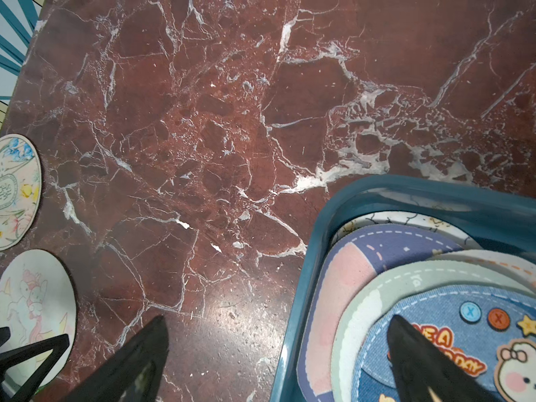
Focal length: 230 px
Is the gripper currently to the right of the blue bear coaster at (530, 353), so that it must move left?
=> No
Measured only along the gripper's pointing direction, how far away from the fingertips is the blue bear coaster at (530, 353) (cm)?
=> 3.5 centimetres
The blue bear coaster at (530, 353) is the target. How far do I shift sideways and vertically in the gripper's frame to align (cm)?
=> Right by 17.8 centimetres, then down by 7.4 centimetres
